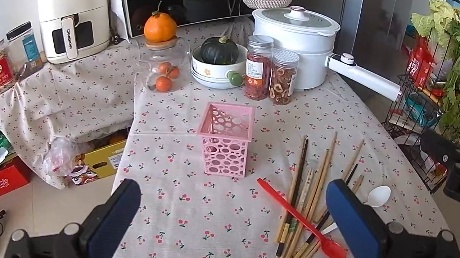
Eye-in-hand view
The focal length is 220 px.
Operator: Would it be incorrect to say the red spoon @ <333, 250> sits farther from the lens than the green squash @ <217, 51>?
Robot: Yes
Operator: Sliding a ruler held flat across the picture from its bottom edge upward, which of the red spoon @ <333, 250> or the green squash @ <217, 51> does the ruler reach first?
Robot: The red spoon
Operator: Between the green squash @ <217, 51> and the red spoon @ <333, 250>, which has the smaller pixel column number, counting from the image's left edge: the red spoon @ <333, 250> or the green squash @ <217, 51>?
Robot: The green squash
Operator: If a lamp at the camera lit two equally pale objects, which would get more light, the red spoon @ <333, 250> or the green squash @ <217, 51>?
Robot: The red spoon
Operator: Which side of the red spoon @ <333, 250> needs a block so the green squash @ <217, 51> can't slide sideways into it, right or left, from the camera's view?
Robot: Left
